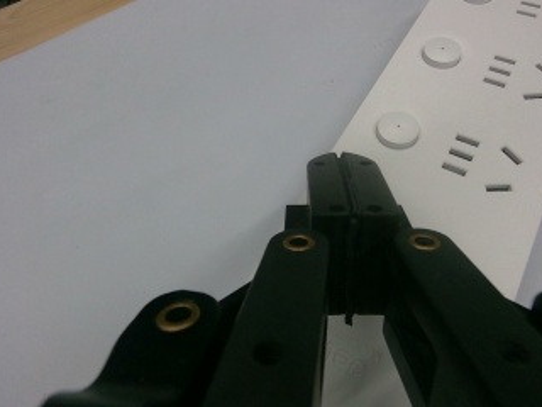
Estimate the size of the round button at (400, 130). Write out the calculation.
Physical size ≈ 1.4 cm
Edge pixels: (376, 130), (419, 130)
Size in pixels = 419 - 376 = 43 px
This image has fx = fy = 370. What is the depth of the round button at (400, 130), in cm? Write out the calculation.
Depth = focal length · physical size / size in pixels = 370 · 1.4 / 43 = 12.0 cm
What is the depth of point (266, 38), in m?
0.20
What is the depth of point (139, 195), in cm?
16.1
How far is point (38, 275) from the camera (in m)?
0.15
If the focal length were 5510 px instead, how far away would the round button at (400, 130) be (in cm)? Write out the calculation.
Depth = focal length · physical size / size in pixels = 5510 · 1.4 / 43 = 179.4 cm
